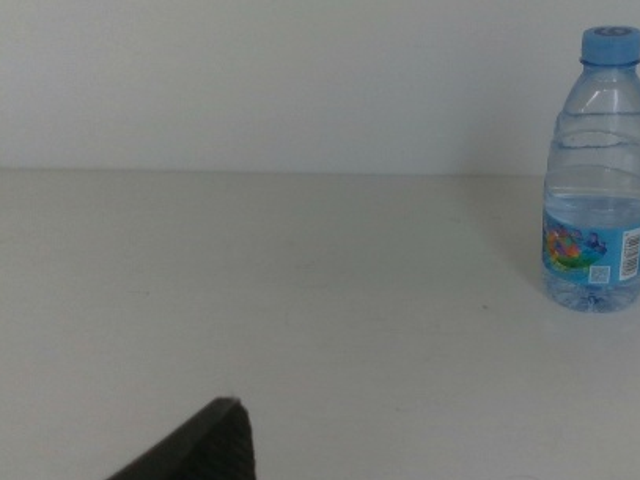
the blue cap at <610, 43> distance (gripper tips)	12.0 in
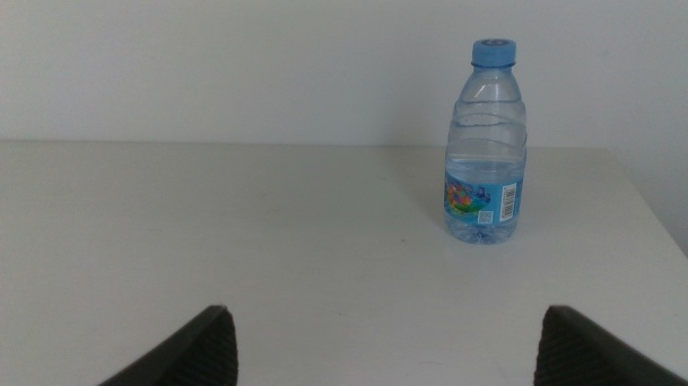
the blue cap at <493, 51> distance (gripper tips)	12.0 in
